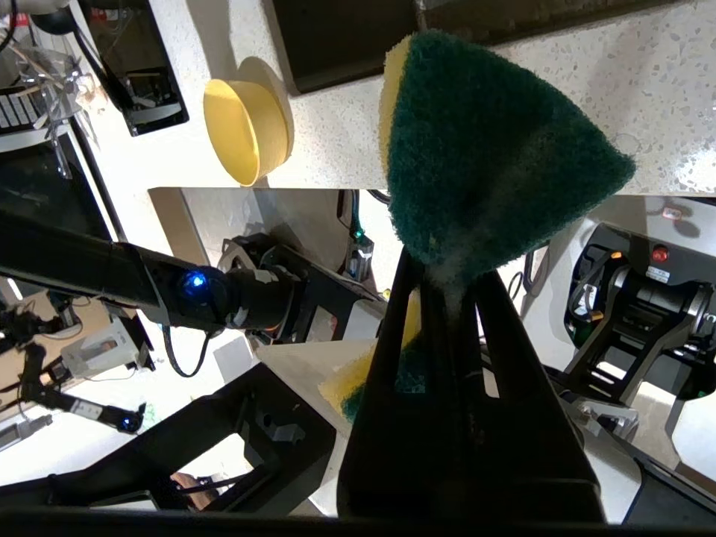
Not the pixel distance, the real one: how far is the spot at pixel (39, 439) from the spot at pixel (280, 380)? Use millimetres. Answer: 3333 millimetres
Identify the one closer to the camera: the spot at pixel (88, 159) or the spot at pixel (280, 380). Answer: The spot at pixel (280, 380)
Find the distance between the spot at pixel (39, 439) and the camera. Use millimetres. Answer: 2969 millimetres
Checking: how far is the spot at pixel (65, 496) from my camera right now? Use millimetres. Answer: 282 millimetres
